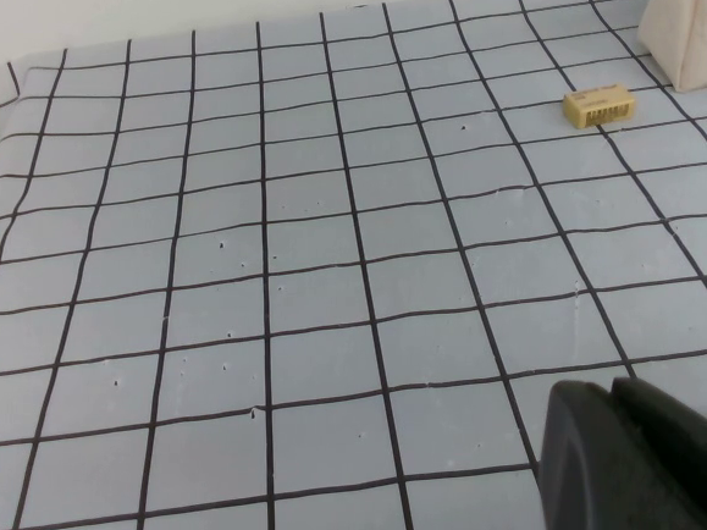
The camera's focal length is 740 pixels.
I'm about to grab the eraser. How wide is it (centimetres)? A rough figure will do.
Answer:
Around 2 centimeters.
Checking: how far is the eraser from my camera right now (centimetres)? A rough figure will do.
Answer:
Around 43 centimeters.
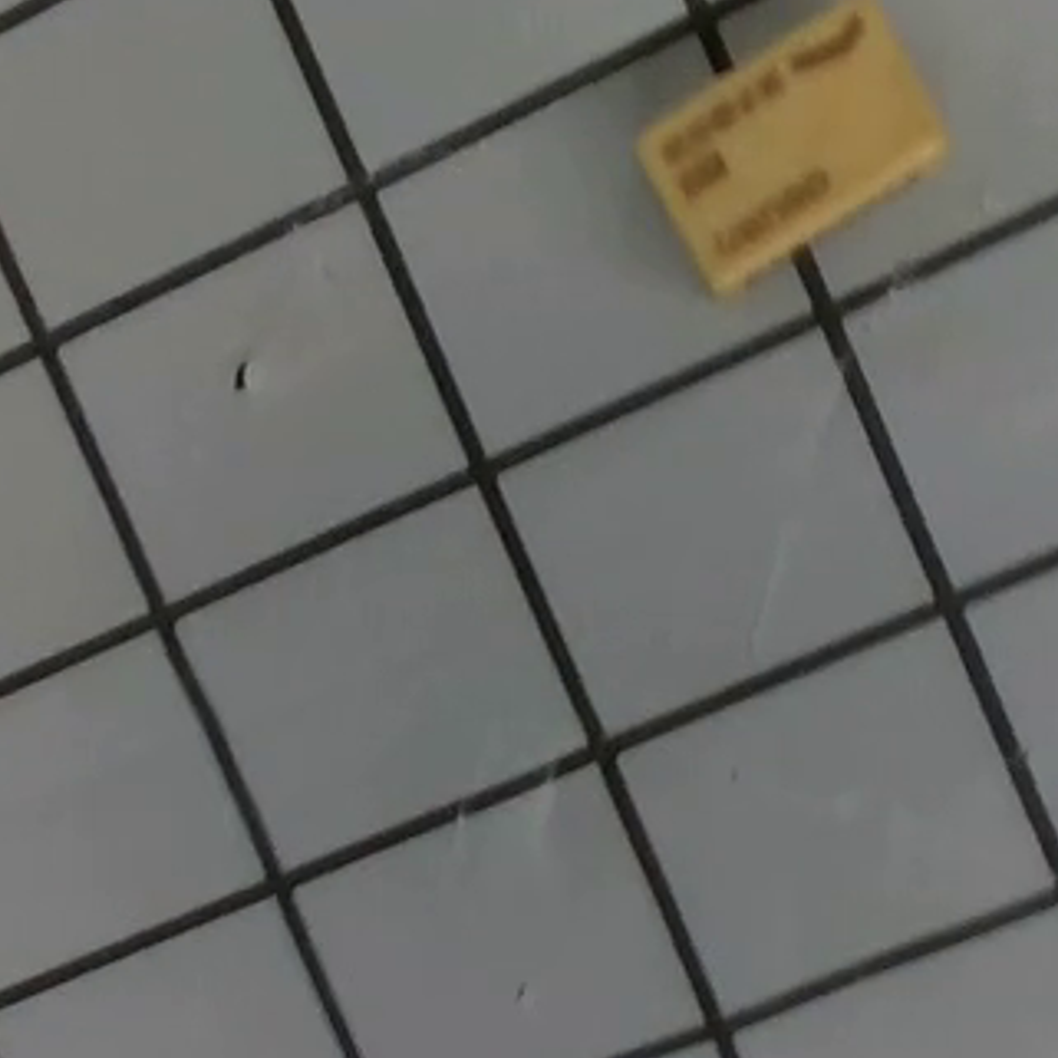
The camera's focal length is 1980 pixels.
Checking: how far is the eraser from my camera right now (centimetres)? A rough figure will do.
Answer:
Around 26 centimeters.
